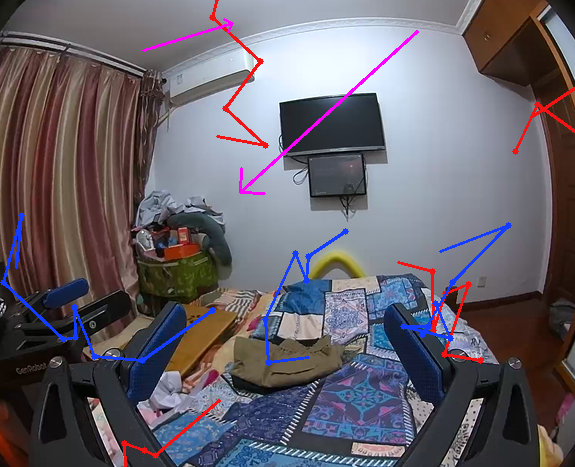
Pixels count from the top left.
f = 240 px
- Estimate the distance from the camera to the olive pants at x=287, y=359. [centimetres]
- about 58.5 cm
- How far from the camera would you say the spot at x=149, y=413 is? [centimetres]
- about 42.5 cm
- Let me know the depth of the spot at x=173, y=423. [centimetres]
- about 35.7 cm
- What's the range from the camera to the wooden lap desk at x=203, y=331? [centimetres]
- about 84.1 cm
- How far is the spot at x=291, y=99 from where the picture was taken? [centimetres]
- about 166.1 cm
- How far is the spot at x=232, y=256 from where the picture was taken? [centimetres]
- about 198.7 cm
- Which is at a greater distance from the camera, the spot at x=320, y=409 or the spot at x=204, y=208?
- the spot at x=204, y=208
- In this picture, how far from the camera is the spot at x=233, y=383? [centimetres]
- about 52.4 cm
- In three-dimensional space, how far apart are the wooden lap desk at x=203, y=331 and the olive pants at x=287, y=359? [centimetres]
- about 42.5 cm
